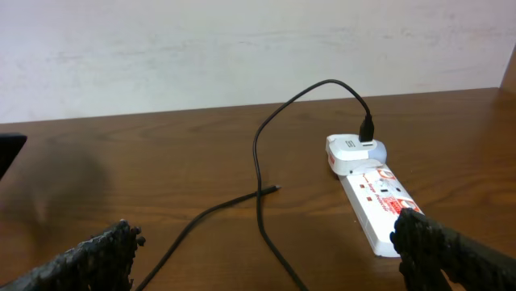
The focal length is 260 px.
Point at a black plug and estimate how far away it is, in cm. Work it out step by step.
Position in the image: (366, 133)
Edge pixels: (366, 115), (366, 141)
Size in pixels = 141 - 115 = 26 px
Real size ~ 3.4 cm
Distance from the camera = focal length * real size / size in pixels = 260 * 3.4 / 26 = 34.0 cm
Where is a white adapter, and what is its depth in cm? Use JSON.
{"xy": [376, 194], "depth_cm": 29.8}
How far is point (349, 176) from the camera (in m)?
0.330
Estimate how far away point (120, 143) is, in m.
0.508
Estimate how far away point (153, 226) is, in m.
0.319
